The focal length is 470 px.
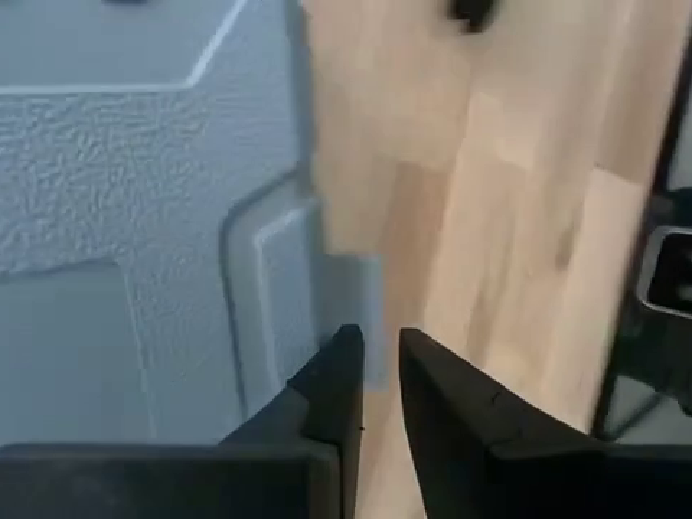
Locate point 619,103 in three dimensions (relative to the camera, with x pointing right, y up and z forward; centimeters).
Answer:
(13.4, 7.7, 23.1)

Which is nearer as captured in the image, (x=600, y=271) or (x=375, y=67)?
(x=375, y=67)

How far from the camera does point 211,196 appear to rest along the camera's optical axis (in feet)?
0.402

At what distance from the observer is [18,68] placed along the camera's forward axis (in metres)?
0.097

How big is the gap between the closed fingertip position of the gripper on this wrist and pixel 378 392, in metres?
0.082

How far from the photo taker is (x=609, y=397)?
270mm

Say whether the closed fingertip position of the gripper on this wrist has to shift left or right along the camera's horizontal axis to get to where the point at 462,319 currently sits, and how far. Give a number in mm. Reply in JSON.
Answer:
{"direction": "right", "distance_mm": 42}

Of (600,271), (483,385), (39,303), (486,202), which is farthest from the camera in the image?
(600,271)

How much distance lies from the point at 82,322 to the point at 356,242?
9.1 cm

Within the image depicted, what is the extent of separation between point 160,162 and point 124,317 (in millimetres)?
40

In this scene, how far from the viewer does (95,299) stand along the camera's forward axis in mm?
112

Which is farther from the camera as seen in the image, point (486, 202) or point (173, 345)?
point (486, 202)

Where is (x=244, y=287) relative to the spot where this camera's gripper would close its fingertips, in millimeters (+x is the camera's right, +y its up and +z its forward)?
(-36, 12, 22)

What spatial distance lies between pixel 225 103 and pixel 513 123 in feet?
0.421

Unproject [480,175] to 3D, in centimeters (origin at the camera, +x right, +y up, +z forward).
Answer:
(5.5, 3.4, 19.2)

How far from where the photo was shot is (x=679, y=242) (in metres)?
0.241

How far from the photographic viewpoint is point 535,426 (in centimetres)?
6.1

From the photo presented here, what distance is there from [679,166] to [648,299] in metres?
0.084

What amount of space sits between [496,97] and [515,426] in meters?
0.160

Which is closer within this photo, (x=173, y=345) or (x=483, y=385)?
(x=483, y=385)

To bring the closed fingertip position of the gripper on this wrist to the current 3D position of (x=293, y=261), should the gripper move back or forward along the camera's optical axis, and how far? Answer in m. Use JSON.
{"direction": "forward", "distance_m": 0.029}

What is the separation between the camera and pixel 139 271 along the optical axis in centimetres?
11.6

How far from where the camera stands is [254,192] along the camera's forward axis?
0.424 feet

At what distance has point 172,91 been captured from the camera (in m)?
0.113

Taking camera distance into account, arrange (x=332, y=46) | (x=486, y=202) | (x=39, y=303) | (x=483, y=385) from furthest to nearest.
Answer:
(x=486, y=202)
(x=332, y=46)
(x=39, y=303)
(x=483, y=385)

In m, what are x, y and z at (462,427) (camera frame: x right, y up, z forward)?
(0.016, -0.023, 0.065)

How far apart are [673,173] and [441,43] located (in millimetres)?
182
